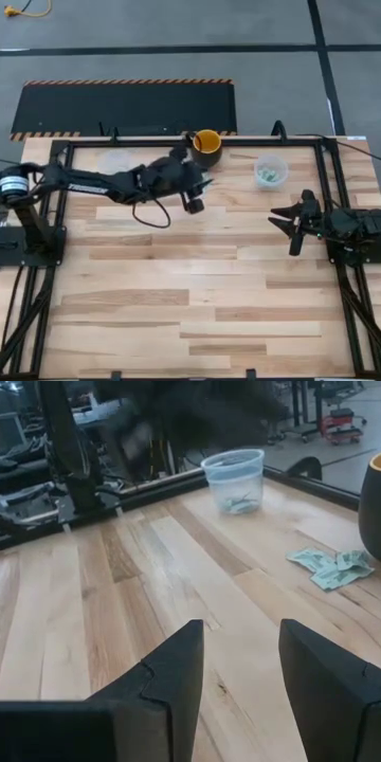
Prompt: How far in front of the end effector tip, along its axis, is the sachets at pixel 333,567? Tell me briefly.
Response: Roughly 0.266 m ahead of the tips.

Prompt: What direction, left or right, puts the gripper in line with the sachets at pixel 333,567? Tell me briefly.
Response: Right!

